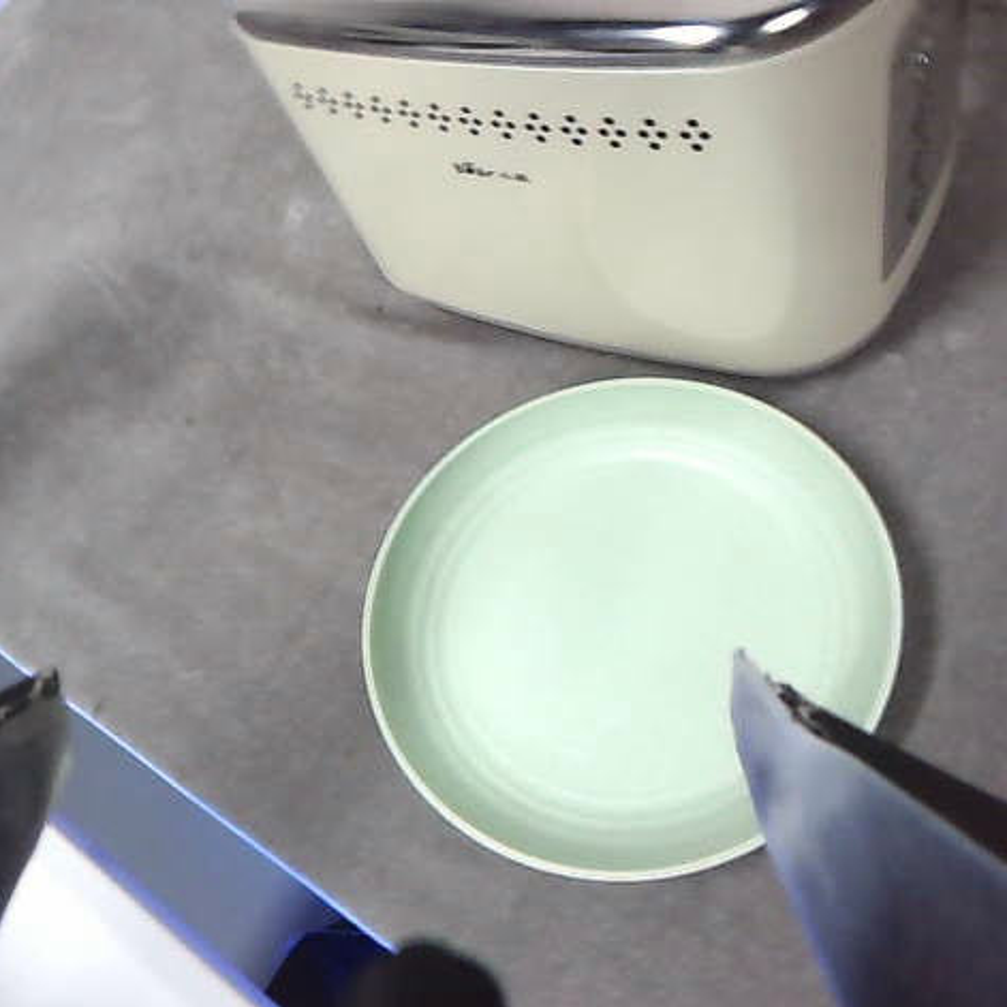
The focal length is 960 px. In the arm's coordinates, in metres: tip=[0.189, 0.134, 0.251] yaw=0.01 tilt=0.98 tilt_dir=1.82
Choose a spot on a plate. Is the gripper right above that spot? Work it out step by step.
Plate: pixel (627, 621)
Spot straight below the gripper: (636, 955)
Offset right in the image ≈ 0.012 m
Offset up in the image ≈ 0.119 m
Image right, in the arm's axes = (cos(yaw), sin(yaw)) = (cos(0.01), sin(0.01)) = (1.000, 0.010)
Image up, in the arm's axes = (-sin(yaw), cos(yaw)) = (-0.010, 1.000)
Move = offset right * image right + offset up * image up = 0.012 * (1.000, 0.010) + 0.119 * (-0.010, 1.000) = (0.011, 0.119) m
Goal = tip + move = (0.189, 0.134) + (0.011, 0.119) = (0.200, 0.253) m
Length of the move = sqrt(0.011^2 + 0.119^2) = 0.120 m
Lined up (within 0.02 m)? 0.120 >= 0.02, so no
